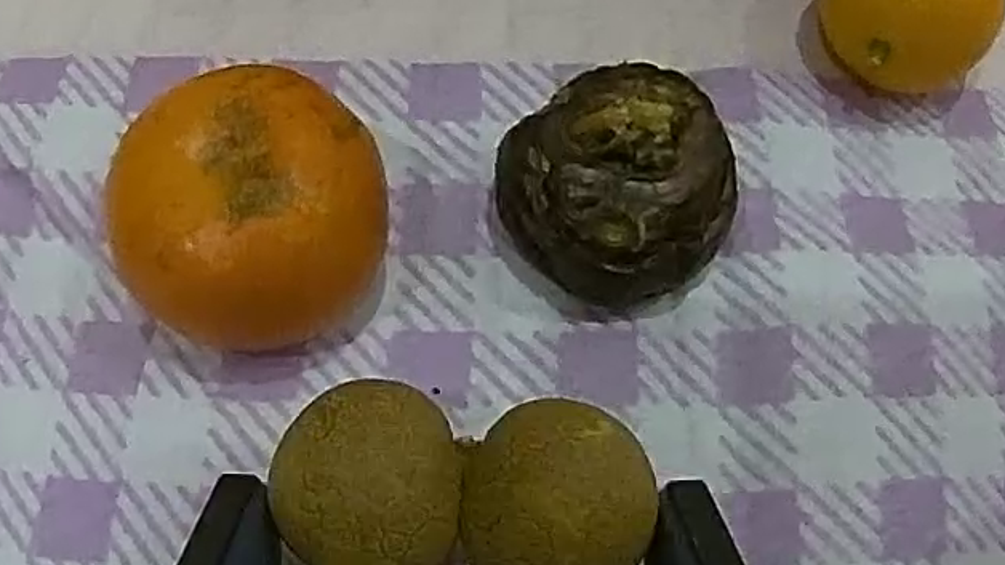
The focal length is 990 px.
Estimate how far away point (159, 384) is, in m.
0.15
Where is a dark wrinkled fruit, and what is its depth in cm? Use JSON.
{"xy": [616, 183], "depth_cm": 14.1}
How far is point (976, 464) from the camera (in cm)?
14.3
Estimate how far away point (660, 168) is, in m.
0.14
